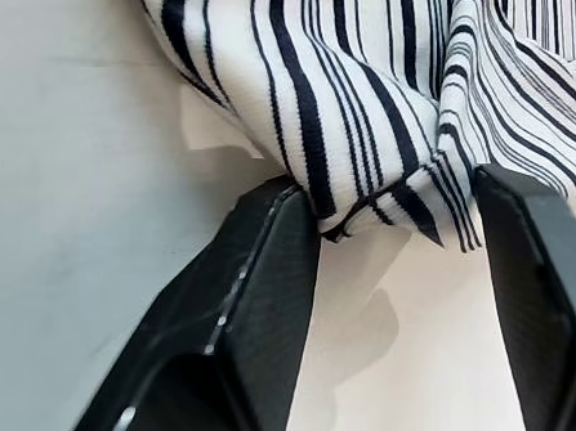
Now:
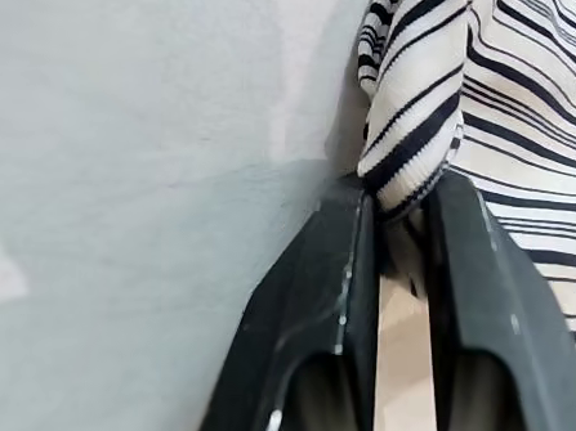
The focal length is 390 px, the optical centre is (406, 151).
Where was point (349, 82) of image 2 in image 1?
moved
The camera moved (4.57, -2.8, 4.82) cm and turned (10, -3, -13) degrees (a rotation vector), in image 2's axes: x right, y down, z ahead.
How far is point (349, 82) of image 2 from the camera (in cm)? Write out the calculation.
In image 1: it moved, so can't triangulate
Estimated depth: about 10.4 cm
